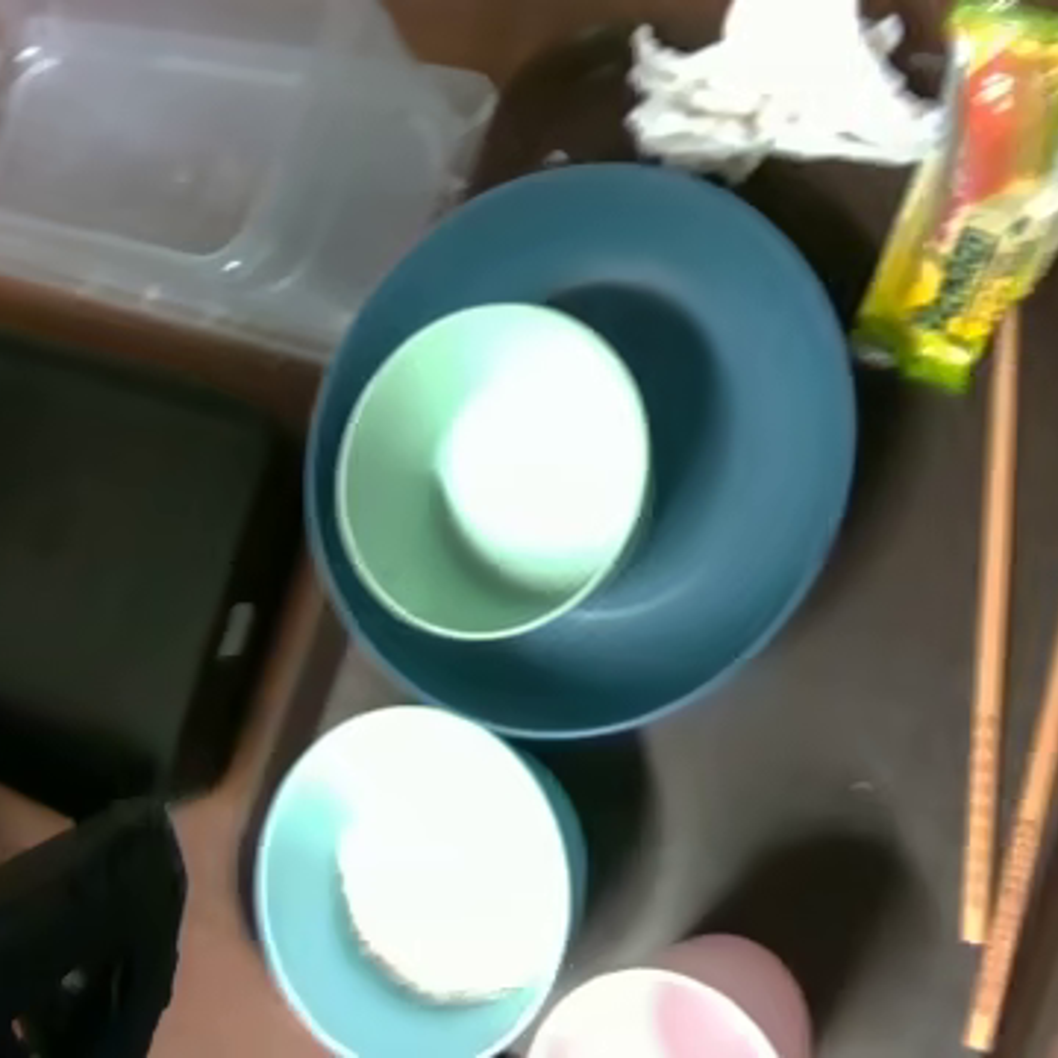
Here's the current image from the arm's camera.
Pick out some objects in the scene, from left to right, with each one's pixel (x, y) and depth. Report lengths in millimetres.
- light blue cup: [310, 944]; 342 mm
- light green cup: [495, 468]; 380 mm
- blue bowl: [733, 342]; 353 mm
- crumpled white tissue: [783, 77]; 338 mm

